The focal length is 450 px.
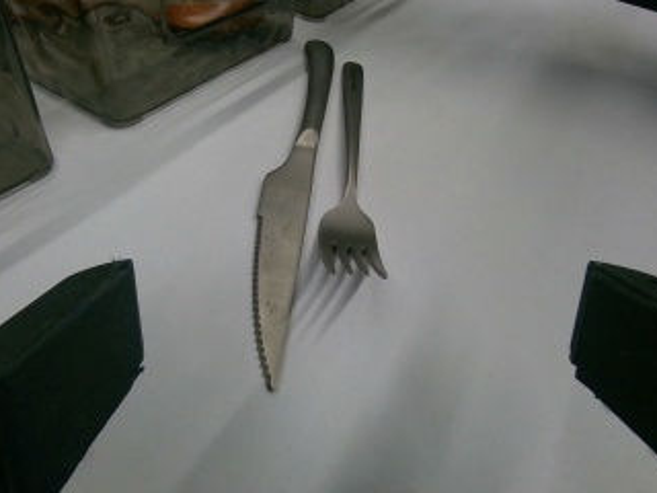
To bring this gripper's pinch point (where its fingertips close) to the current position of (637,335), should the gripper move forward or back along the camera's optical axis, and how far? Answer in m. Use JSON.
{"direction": "back", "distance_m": 0.043}

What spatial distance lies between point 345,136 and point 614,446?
16.9 centimetres

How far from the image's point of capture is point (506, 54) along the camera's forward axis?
33.1 cm

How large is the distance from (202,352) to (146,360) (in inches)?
0.65

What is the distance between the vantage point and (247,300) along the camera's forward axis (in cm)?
15.5

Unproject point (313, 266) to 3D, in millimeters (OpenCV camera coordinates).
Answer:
(-6, 7, 170)

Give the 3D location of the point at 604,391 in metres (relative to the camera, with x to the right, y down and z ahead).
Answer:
(0.047, 0.025, 0.077)

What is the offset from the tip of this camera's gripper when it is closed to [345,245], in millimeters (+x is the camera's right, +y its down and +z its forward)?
(0, -8, 61)

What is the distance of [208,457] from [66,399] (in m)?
0.064

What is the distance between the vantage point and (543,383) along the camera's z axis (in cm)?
15.4

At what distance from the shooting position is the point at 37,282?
0.477 feet

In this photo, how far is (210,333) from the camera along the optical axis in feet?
0.474

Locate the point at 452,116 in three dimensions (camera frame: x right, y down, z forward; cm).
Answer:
(7.2, -7.6, 26.1)

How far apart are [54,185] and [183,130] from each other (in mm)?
63

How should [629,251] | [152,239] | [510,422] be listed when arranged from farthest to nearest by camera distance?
[629,251] > [152,239] > [510,422]

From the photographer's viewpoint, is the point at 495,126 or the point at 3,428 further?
the point at 495,126

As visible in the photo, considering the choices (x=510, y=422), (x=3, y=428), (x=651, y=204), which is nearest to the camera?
(x=3, y=428)

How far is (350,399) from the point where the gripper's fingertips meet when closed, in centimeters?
4.7

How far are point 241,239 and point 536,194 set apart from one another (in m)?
0.149

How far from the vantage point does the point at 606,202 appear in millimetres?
230

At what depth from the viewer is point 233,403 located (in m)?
0.131

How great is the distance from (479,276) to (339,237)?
59 mm

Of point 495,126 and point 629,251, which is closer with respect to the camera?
point 629,251

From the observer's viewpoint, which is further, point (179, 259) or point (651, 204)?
point (651, 204)

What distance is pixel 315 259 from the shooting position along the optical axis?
17.2cm

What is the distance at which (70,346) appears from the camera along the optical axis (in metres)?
0.066

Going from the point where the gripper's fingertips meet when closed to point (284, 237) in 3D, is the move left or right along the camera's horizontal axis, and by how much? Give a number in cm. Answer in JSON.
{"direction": "left", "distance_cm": 2.4}
